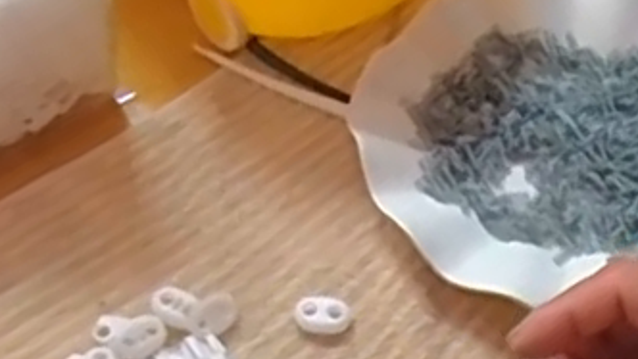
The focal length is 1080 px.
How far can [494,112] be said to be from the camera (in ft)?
1.58

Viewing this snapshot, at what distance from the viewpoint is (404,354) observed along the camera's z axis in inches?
16.68

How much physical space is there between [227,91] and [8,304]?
5.60 inches

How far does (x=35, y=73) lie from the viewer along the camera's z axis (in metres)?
0.46

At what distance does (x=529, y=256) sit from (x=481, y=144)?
0.06 meters

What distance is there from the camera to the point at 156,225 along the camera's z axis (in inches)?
18.22

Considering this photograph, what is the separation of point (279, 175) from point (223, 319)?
0.08 metres

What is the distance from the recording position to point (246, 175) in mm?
479

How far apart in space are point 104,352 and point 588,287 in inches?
7.48

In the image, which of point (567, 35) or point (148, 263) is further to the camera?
point (567, 35)

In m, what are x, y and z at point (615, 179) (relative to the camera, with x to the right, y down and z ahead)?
(0.129, 0.000, 0.463)

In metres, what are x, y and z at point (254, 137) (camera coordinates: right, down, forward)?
(-0.029, -0.019, 0.491)

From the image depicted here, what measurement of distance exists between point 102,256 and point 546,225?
7.36 inches

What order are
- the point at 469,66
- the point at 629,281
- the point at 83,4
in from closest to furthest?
the point at 629,281, the point at 83,4, the point at 469,66

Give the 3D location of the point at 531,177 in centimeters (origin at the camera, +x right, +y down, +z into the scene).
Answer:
(9.3, -0.1, 47.1)

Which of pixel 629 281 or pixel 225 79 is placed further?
pixel 225 79

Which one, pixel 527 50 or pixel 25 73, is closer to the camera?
pixel 25 73

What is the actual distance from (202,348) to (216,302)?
0.084 feet

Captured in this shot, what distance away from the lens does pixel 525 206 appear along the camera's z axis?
0.46 m

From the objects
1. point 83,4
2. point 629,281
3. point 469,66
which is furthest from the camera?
point 469,66

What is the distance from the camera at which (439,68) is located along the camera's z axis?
497 millimetres

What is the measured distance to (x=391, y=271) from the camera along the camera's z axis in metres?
0.45

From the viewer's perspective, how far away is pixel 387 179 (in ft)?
1.49
